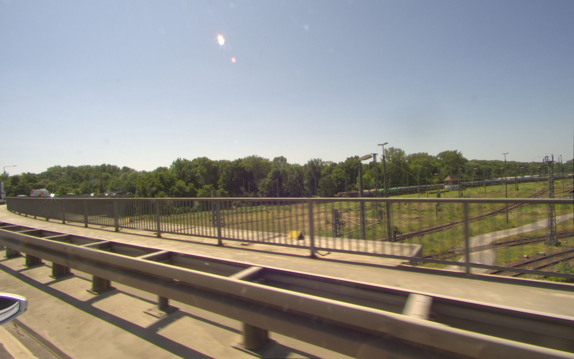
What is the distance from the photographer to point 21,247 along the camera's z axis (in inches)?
188

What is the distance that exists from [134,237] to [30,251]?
3656mm

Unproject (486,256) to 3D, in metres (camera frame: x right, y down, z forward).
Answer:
(23.64, 8.13, 34.85)

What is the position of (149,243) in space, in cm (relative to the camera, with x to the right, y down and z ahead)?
(-339, 138, 720)

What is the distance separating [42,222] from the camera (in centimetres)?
1332

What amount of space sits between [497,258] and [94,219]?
39.0 metres

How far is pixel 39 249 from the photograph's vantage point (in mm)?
4421

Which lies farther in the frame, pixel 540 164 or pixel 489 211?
pixel 489 211

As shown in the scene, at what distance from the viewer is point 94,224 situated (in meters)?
10.0

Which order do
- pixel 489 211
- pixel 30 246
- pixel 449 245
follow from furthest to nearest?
pixel 489 211, pixel 449 245, pixel 30 246

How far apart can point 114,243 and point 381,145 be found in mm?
24643

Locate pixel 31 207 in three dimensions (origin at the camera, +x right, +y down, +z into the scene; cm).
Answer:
(-1365, 116, 1565)

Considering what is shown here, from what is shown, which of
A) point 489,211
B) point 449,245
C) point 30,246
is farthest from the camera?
point 489,211

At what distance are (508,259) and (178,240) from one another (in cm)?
3783

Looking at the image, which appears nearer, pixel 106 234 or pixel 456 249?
pixel 106 234

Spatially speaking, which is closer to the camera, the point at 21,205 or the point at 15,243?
the point at 15,243

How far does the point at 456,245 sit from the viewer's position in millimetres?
40528

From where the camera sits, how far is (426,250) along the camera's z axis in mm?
38522

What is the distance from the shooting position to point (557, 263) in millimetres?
31372

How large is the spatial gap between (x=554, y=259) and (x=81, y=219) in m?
43.6

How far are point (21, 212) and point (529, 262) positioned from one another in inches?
1781

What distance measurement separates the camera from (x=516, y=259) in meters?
32.6

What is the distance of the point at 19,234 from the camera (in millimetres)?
5252
